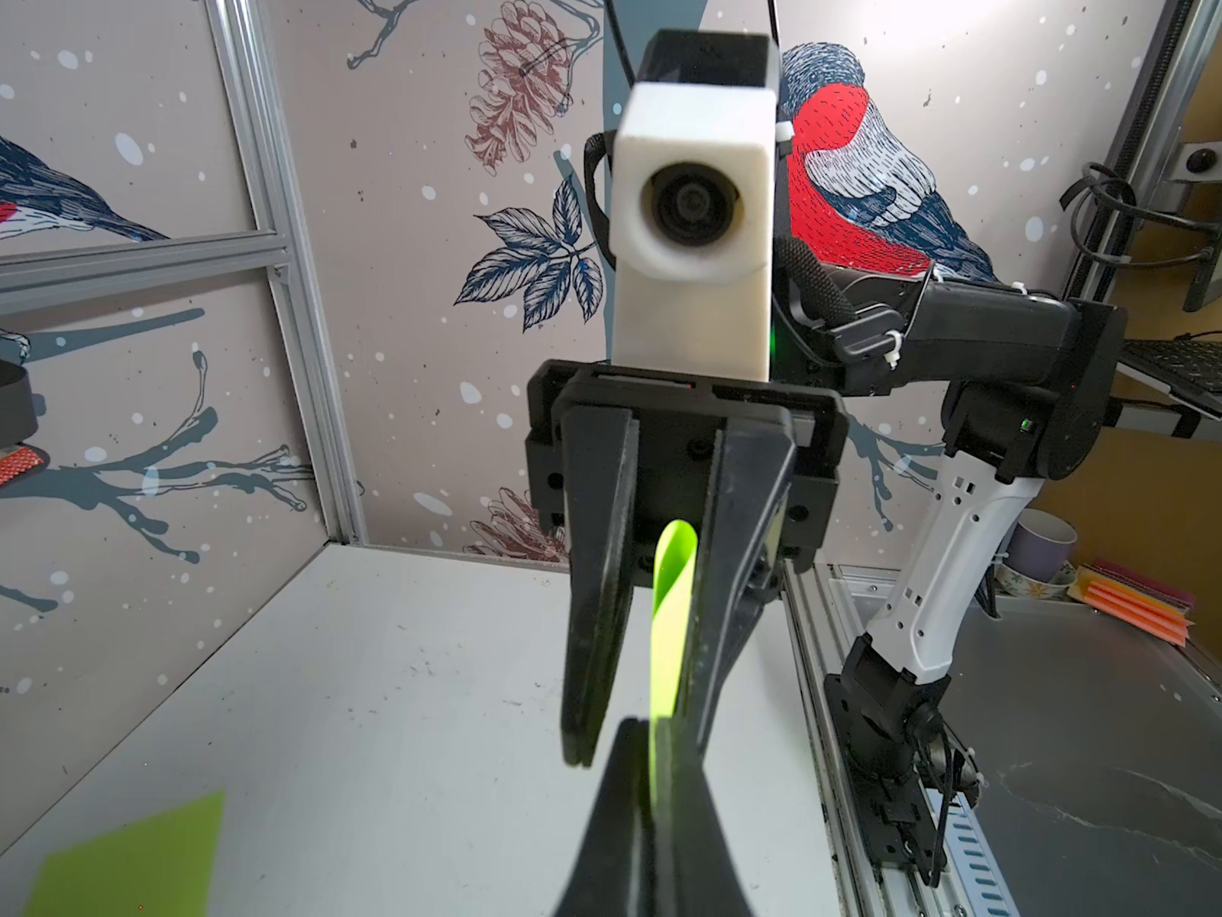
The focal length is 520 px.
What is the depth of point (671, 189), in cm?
10.6
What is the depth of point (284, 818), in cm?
46.5
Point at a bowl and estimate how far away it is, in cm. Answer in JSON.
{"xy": [1025, 587], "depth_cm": 78.1}
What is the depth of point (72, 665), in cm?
50.3
